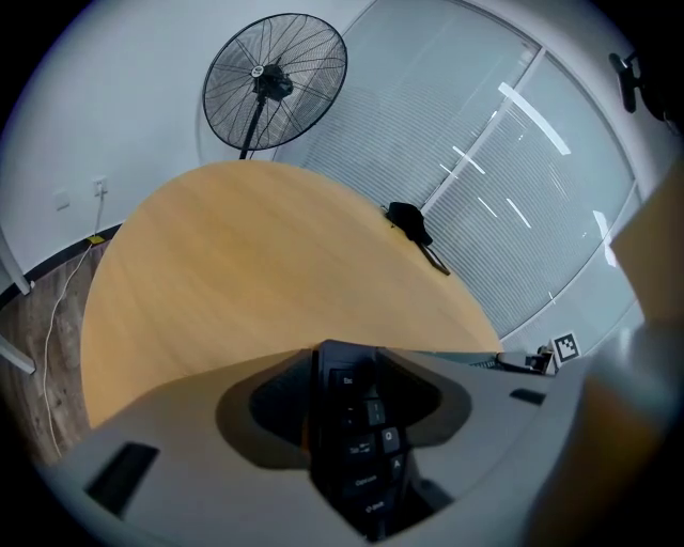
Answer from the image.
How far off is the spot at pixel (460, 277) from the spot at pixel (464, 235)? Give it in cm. roughly 25.2 centimetres
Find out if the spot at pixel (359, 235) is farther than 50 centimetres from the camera No.
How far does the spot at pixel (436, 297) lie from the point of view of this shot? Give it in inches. 13.2 inches.
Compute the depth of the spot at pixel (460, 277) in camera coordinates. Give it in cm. It's 84.6 centimetres away.
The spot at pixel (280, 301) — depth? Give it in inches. About 5.3 inches.
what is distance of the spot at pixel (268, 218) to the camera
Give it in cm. The camera is 20.8 centimetres from the spot at pixel (268, 218).
